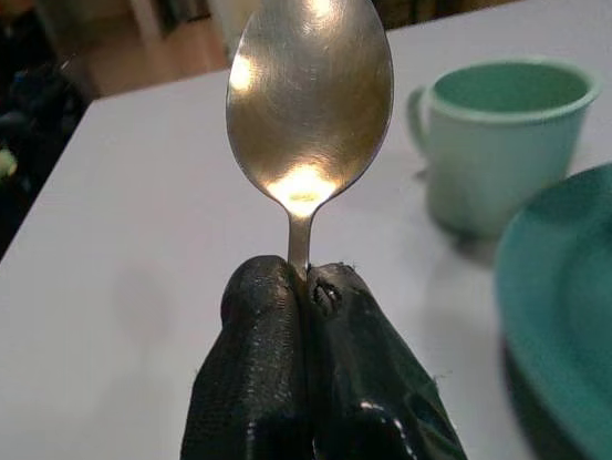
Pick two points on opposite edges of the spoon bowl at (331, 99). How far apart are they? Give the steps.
Actual size ≈ 4.4 cm
Edges: (227, 99), (392, 99)
Size in the image = 392 - 227 = 165 px
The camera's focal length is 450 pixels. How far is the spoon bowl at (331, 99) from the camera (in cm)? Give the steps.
Distance = focal length × actual size / size in the image = 450 × 4.4 / 165 = 12.0 cm
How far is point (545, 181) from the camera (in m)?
0.236
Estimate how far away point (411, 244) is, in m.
0.276
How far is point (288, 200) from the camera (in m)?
0.119
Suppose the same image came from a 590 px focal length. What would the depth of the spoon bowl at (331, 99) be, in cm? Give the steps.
Distance = focal length × actual size / size in the image = 590 × 4.4 / 165 = 15.7 cm
